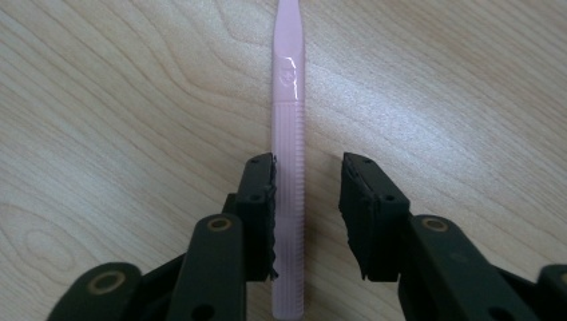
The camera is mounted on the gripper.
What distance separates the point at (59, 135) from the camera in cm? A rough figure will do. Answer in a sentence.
The point at (59, 135) sits 12 centimeters from the camera.
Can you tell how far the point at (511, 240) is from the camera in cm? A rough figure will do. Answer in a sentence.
The z-distance from the camera to the point at (511, 240) is 12 centimeters.
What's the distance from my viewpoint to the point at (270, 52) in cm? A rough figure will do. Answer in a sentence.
The range from the camera to the point at (270, 52) is 12 centimeters.
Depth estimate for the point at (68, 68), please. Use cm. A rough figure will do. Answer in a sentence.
The depth of the point at (68, 68) is 12 centimeters.
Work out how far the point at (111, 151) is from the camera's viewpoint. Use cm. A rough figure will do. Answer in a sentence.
From the viewpoint of this photo, the point at (111, 151) is 12 centimeters away.
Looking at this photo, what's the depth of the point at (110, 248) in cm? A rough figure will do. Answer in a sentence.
The point at (110, 248) is at a depth of 13 centimeters.
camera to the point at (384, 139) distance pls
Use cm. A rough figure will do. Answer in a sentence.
In camera coordinates, the point at (384, 139) has a depth of 12 centimeters.
